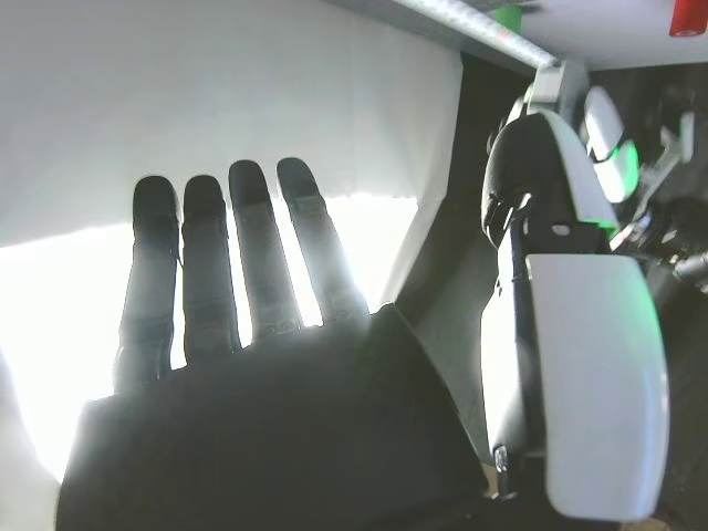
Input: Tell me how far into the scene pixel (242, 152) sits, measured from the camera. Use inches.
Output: 15.2 in from the camera.
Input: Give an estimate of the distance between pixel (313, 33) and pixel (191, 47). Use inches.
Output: 5.7 in or so.
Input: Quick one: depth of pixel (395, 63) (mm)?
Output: Around 491 mm.
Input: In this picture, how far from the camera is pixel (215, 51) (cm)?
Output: Depth: 33.3 cm.
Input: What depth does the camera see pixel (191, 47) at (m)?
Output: It's about 0.320 m away.
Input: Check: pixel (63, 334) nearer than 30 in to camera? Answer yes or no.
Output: Yes
